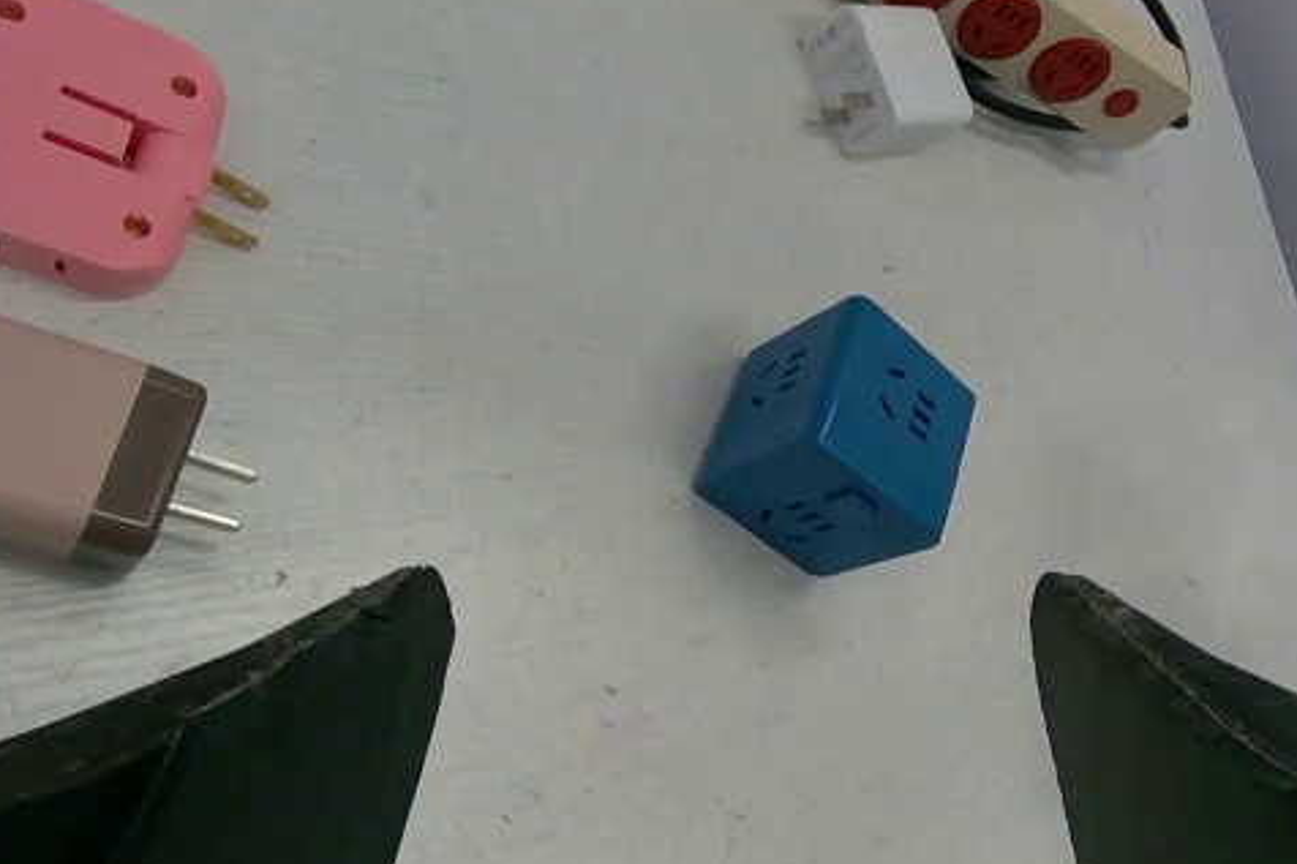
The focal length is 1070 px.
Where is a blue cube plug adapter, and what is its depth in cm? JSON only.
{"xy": [837, 440], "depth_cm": 30.7}
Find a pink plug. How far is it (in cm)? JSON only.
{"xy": [69, 124], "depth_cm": 23.7}
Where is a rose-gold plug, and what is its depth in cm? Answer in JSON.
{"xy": [47, 440], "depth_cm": 21.0}
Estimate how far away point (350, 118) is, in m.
0.300
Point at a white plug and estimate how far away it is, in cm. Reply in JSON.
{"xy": [884, 77], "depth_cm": 41.5}
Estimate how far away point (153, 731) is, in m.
0.088
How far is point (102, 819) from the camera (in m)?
0.075
